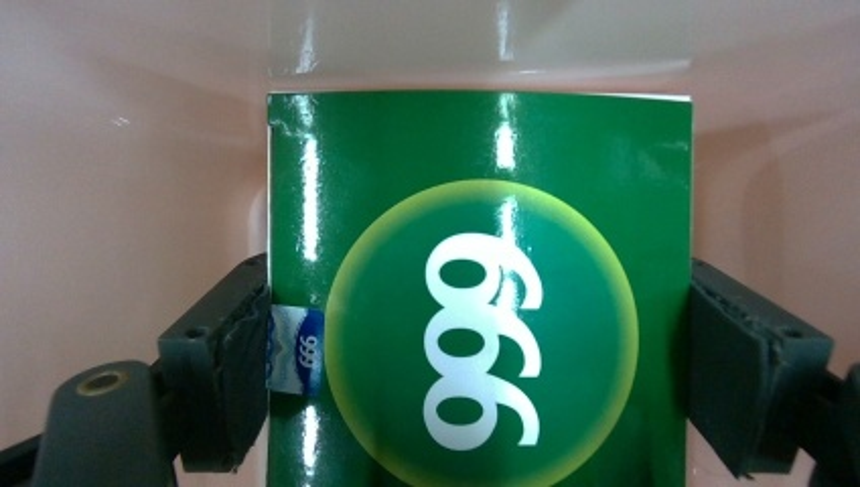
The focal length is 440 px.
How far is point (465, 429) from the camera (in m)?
0.076
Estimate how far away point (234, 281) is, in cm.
7.9
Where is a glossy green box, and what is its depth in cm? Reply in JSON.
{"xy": [477, 232], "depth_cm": 7.5}
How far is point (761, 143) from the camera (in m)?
0.164
